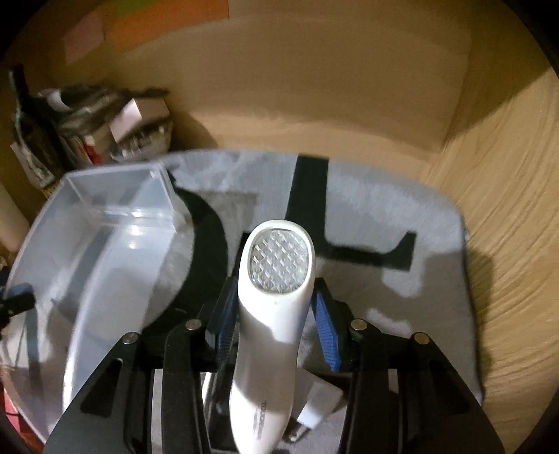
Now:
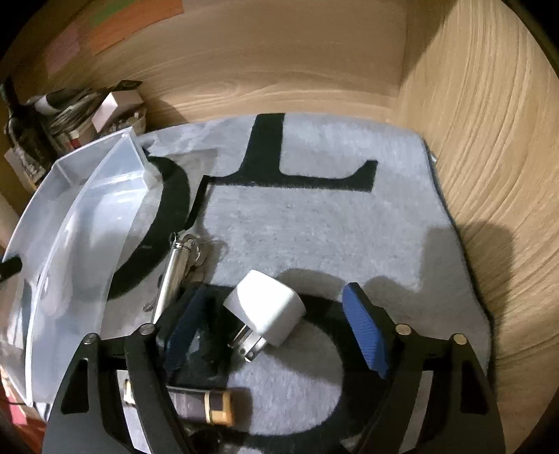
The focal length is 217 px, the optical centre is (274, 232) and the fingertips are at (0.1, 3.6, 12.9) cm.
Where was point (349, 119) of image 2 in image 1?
[393, 177]
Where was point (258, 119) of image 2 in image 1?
[300, 163]
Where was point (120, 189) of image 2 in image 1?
[144, 224]
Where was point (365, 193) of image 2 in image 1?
[404, 273]
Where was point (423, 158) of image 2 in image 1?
[459, 235]
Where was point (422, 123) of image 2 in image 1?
[462, 193]
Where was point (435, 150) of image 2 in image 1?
[471, 227]
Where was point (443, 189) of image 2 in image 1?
[470, 269]
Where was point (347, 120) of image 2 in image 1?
[393, 180]
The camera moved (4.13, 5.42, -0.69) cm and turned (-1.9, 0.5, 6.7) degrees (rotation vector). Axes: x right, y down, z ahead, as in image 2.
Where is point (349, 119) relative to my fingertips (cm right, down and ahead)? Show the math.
Same point in image 1: (393, 177)
Lens distortion: too large to triangulate
Depth by eye: about 24.0 cm
Right of the camera: about 9.7 cm
Down from the camera: about -14.6 cm
Offset = (right, down, depth) - fingertips = (9.7, -14.6, 24.0) - (0.1, 3.6, 12.9) = (9.6, -18.2, 11.1) cm
Between the fingers? no
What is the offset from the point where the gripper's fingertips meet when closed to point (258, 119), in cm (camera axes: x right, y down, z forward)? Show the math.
Same point in image 1: (300, 163)
Lens distortion: too large to triangulate
Depth by eye: about 27.0 cm
Right of the camera: about -2.1 cm
Down from the camera: about -15.5 cm
Offset = (right, down, depth) - fingertips = (-2.1, -15.5, 27.0) - (0.1, 3.6, 12.9) = (-2.2, -19.1, 14.1) cm
Between the fingers? no
